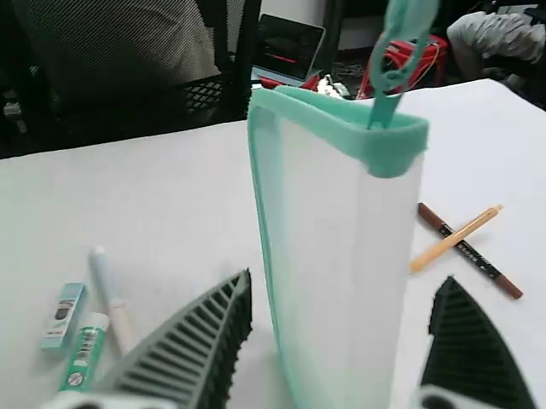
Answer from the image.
- How far does the spot at pixel <216, 20> lie from the point of view of this shot (cm)? Return JSON.
- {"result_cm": 74.6}
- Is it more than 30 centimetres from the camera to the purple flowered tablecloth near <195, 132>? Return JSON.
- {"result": null}
- How far apart, point to point, are the spot at pixel <464, 267> and the spot at pixel <196, 188> (cm)? Return JSON.
- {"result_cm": 30.5}
- Is there a brown pencil in view? Return JSON.
- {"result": true}
